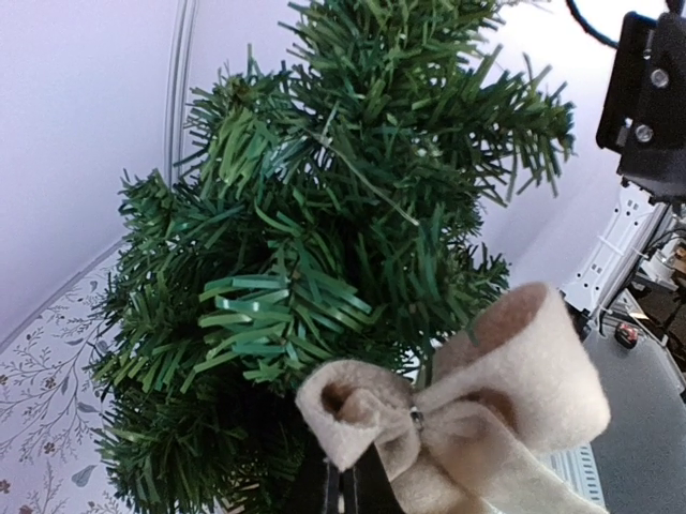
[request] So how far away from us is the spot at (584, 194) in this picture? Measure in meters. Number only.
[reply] 0.601
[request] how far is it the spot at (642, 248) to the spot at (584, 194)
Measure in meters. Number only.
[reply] 0.209
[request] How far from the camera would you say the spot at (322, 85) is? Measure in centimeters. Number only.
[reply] 10.2
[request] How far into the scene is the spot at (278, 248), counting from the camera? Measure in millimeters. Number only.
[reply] 95
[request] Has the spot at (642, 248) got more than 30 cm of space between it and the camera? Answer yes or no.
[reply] Yes.
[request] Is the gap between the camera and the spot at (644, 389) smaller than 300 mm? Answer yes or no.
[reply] No.
